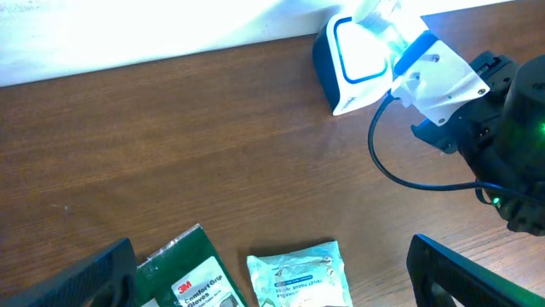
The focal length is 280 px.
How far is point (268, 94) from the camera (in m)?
0.416
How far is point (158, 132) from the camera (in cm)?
37.4
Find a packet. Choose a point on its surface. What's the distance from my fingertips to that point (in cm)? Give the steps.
Where the fingertips would meet: at (270, 251), depth ≈ 9.5 cm
Packet: at (298, 278), depth ≈ 34.0 cm
Forward = object depth - fingertip depth = 34.0 - 9.5 = 24.5 cm
Right of the fingertips ≈ 3.2 cm
Down from the fingertips ≈ 12.0 cm
Total distance = sqrt(forward^2 + right^2 + down^2) = sqrt(24.5^2 + 3.2^2 + 12.0^2) = 27.5 cm
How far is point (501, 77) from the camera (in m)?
0.239
